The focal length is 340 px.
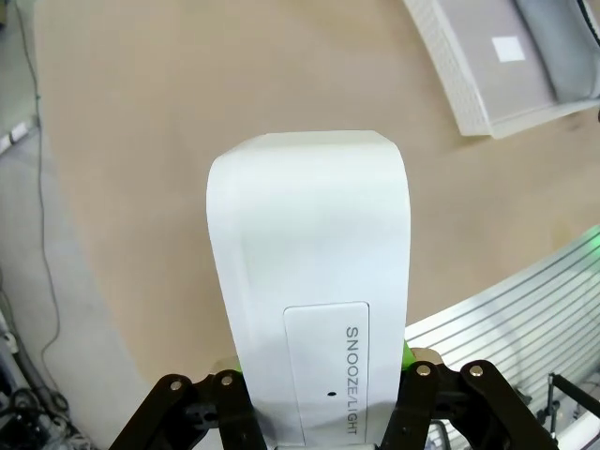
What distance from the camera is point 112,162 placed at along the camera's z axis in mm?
329

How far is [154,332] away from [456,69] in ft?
1.457

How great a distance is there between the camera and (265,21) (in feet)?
1.056

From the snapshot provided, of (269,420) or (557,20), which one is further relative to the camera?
(557,20)

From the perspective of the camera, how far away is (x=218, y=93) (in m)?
0.331

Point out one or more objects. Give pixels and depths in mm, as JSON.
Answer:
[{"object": "white box", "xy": [309, 235], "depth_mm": 75}]

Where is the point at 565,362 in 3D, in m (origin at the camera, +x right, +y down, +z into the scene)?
(0.635, 0.294, 0.622)

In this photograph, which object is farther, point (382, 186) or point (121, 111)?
point (121, 111)

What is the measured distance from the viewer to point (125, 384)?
1015 mm

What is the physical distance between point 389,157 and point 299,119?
292 millimetres

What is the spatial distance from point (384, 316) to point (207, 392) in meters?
0.063

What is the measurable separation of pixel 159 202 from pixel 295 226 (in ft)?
1.026

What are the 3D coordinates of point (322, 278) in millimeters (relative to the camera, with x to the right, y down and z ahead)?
(4, 9, 79)

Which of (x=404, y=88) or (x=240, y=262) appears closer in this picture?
(x=240, y=262)

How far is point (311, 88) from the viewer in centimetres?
34.0

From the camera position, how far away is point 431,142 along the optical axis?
0.362 meters

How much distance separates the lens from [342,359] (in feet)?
0.288

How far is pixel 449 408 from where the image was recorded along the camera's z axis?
3.75 inches
